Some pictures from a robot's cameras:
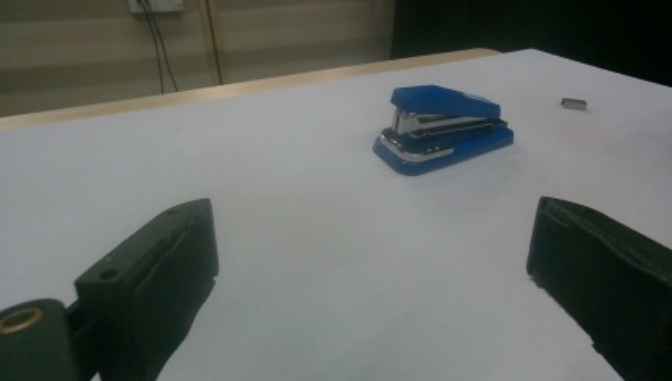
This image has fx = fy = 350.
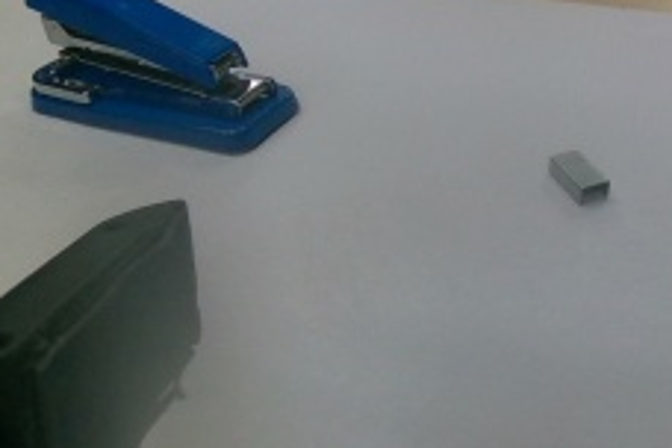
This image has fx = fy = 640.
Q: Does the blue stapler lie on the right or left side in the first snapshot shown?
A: Right.
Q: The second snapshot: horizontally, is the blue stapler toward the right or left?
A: Left.
